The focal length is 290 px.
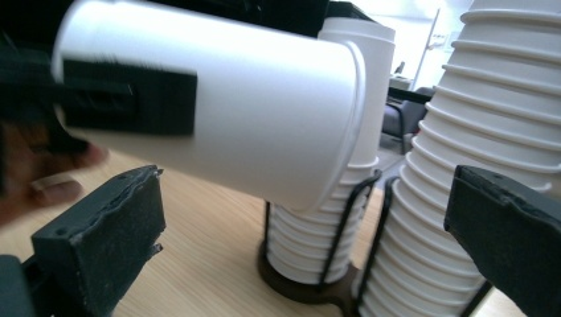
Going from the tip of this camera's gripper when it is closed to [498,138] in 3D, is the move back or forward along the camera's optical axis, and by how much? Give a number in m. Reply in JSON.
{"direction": "forward", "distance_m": 0.052}

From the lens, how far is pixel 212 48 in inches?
4.21

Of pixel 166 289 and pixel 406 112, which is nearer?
pixel 166 289

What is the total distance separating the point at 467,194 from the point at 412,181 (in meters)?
0.136

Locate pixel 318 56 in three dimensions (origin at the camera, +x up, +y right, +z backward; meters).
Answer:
(0.042, 0.016, -0.115)

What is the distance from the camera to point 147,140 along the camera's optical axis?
0.364 ft

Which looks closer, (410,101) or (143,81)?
(143,81)

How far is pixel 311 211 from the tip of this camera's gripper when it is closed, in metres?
0.027

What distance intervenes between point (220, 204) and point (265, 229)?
139mm

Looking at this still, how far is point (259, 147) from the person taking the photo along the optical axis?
0.111 m

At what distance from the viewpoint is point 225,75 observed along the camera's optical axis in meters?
0.106

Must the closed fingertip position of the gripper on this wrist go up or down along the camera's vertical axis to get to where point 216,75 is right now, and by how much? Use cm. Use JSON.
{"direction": "up", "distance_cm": 3.9}

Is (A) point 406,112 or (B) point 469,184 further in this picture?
(A) point 406,112

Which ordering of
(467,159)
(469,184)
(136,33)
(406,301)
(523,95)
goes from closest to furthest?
(469,184) < (136,33) < (523,95) < (467,159) < (406,301)

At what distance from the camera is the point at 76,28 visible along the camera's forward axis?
0.336 ft

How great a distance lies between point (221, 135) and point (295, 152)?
0.029 meters

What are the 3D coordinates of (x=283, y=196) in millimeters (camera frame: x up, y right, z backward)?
(-16, 2, -127)

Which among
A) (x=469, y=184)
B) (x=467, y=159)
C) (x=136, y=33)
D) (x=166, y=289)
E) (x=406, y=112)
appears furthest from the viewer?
(x=406, y=112)

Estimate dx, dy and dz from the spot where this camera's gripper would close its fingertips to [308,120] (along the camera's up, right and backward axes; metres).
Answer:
(0.023, 0.002, 0.003)

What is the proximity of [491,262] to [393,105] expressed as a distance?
3.537 m

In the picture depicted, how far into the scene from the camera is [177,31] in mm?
107

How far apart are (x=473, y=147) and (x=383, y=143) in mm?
3580

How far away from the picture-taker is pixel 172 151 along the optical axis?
0.375ft

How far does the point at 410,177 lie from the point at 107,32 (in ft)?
0.664

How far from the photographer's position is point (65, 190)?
16.2cm

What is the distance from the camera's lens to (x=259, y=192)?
12.8cm

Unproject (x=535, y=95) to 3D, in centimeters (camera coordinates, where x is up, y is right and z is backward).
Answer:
(3.4, 13.8, -15.4)
